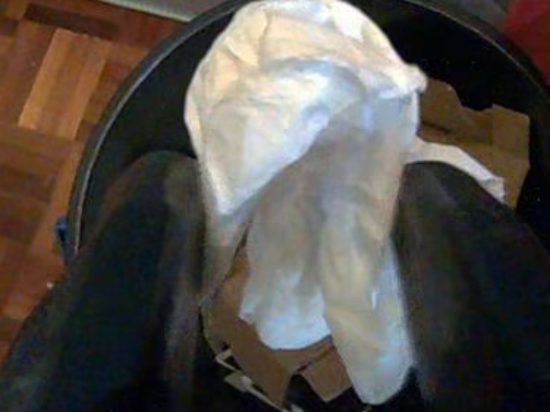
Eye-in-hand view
Between the point at x=477, y=96 and the point at x=341, y=179, how far is it (cm)? Just the number.
Answer: 29.7
how far is it the point at x=311, y=239 to the point at x=244, y=90
(Unit: cm) Just the number.
Answer: 2.9
What's the range from the camera to the point at x=294, y=129 (cm)? Just the number.
Answer: 8.3
Need depth of the point at x=170, y=47 from the camera. (Unit: cm) Just the number.
Answer: 33.0
